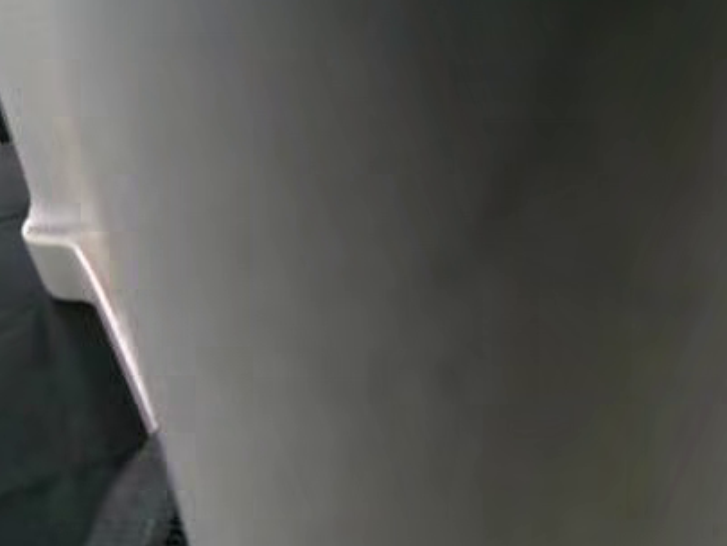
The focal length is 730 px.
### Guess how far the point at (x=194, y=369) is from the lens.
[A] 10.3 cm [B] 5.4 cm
B

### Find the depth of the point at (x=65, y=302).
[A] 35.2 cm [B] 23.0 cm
A

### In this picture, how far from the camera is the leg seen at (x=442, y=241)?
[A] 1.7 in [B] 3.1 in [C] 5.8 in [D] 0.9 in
A

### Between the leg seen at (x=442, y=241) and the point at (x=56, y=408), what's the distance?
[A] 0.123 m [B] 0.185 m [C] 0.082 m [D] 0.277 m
D

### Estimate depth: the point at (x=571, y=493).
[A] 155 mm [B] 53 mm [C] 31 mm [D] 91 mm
B

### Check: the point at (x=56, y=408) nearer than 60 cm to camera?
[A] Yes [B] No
A

